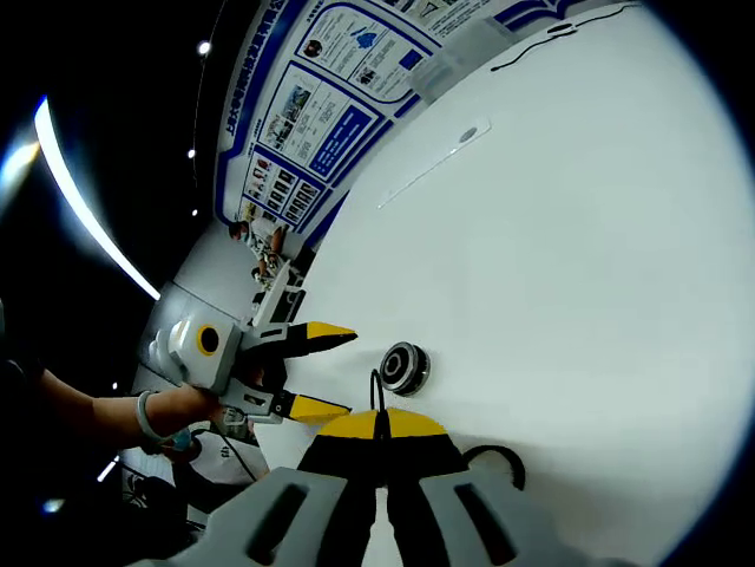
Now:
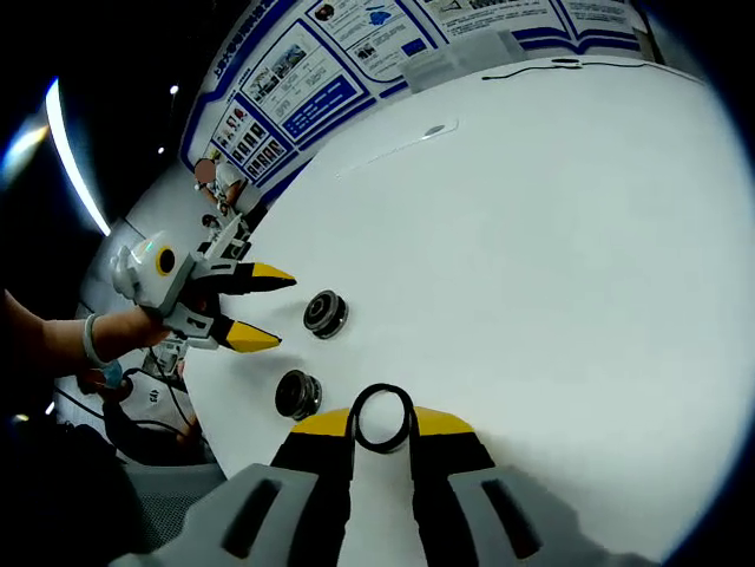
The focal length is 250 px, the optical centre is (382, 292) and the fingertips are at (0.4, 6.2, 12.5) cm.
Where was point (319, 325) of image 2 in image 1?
[399, 385]
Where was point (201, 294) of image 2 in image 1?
[256, 363]
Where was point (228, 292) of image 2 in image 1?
[286, 356]
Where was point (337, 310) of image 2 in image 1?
[418, 365]
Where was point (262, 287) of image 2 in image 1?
[322, 346]
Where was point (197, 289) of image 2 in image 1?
[250, 360]
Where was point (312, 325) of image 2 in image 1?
[391, 385]
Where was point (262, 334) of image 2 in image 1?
[329, 406]
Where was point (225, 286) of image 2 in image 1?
[281, 352]
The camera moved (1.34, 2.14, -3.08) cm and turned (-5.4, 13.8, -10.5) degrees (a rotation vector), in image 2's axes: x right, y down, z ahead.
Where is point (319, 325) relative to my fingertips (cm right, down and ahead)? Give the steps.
In image 1: (399, 385)
Lens distortion: too large to triangulate
Estimated depth ≈ 21.2 cm
Right of the camera ≈ -5.5 cm
Down from the camera ≈ 2.9 cm
From the fingertips = (right, down, depth) - fingertips = (-5.5, 2.9, 21.2) - (0.4, 6.2, 12.5) = (-5.9, -3.3, 8.7) cm
Would the fingertips close on that exact spot? no
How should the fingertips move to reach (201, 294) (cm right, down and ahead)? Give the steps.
In image 1: (256, 363)
Lens distortion: too large to triangulate
Estimated depth ≈ 22.6 cm
Right of the camera ≈ -20.2 cm
Down from the camera ≈ 0.2 cm
From the fingertips = (right, down, depth) - fingertips = (-20.2, 0.2, 22.6) - (0.4, 6.2, 12.5) = (-20.6, -6.0, 10.1) cm
Would the fingertips close on that exact spot? no
